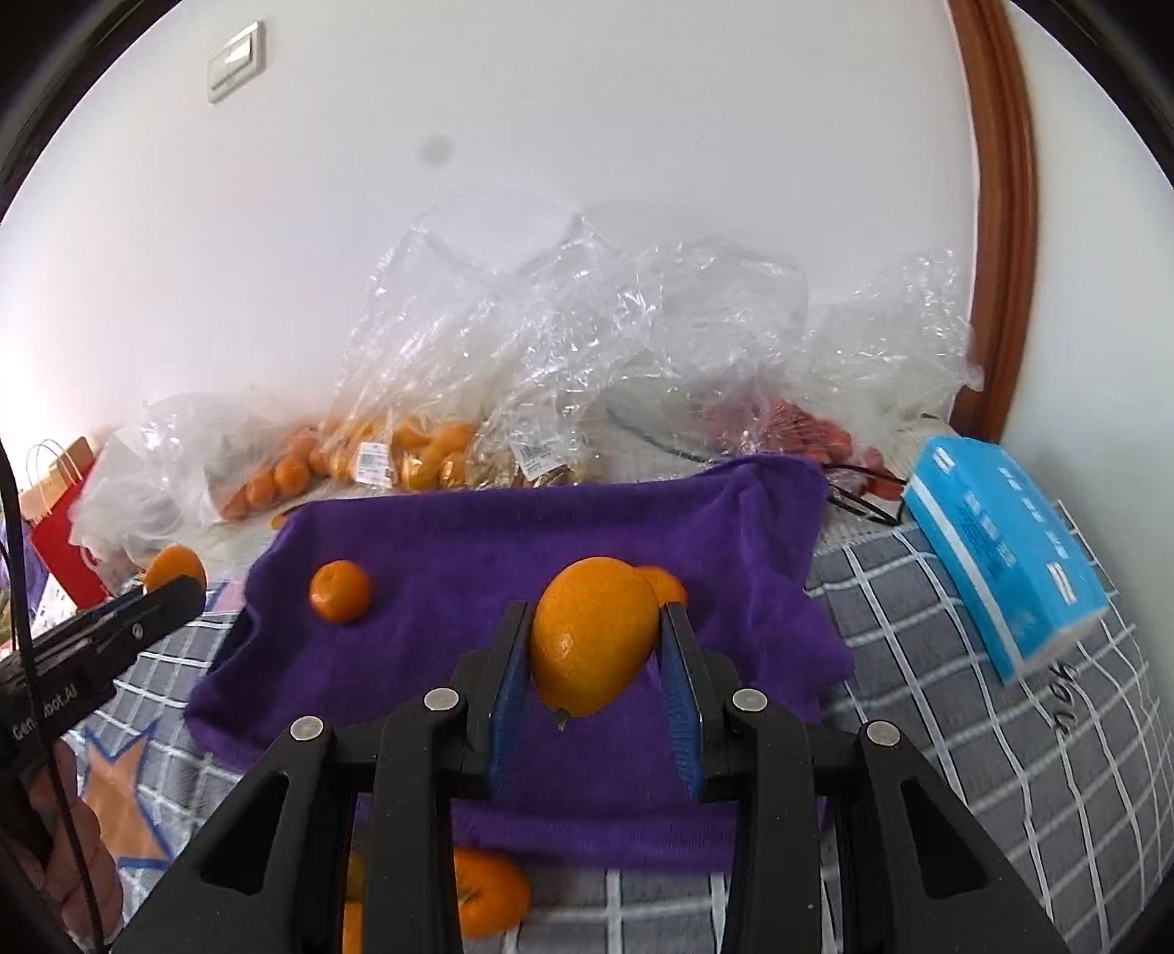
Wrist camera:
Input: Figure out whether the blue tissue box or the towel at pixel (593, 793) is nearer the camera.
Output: The towel
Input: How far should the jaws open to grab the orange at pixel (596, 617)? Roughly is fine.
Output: 4 cm
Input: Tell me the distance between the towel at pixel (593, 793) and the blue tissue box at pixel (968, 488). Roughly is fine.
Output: 26 cm
